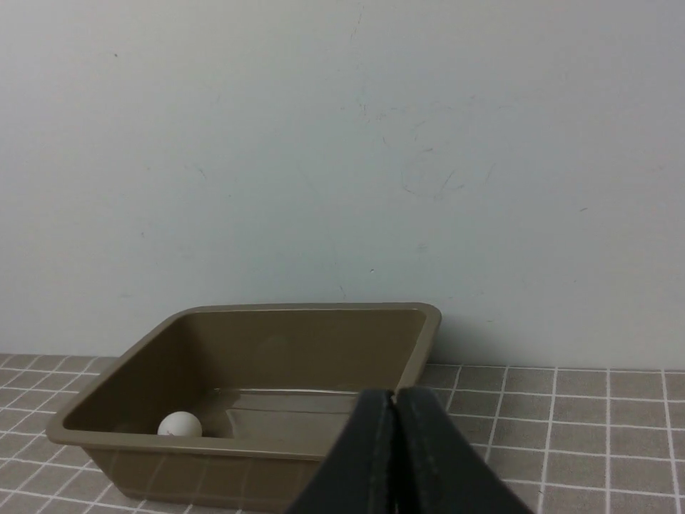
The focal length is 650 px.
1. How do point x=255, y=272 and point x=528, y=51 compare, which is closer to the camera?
Point x=528, y=51.
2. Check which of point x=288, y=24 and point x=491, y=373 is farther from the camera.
Point x=491, y=373.
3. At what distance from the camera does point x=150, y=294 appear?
79.3 centimeters.
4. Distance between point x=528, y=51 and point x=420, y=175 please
14.2 centimeters.
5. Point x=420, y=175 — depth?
59.0 centimeters.
